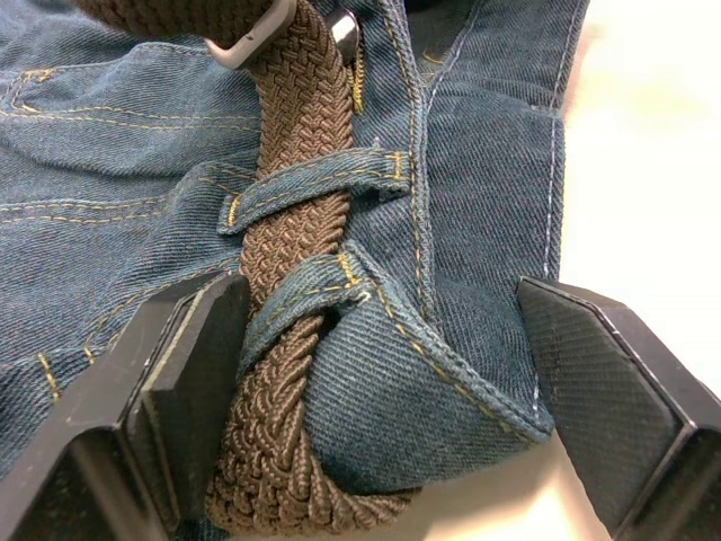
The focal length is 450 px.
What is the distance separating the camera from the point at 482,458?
0.263 feet

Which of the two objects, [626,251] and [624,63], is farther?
[624,63]

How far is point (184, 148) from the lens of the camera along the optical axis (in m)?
0.141

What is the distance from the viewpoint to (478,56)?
146 millimetres

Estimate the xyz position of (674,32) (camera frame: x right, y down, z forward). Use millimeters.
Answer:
(121, -90, 167)

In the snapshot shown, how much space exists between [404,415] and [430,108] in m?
0.090

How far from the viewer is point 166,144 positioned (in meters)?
0.143

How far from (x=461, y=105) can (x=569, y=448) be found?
0.314ft

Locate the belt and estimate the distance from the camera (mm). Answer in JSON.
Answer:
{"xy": [295, 214], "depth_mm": 109}

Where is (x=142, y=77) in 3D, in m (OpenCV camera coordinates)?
(-0.080, -0.070, 0.161)

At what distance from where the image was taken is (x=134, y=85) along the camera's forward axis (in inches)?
6.29

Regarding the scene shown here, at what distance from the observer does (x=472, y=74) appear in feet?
0.463

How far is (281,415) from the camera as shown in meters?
0.079

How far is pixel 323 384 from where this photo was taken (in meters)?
0.081

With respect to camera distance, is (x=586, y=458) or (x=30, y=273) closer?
(x=586, y=458)

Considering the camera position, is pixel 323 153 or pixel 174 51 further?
pixel 174 51

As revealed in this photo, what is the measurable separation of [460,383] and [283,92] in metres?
0.094

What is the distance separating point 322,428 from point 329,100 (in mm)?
84
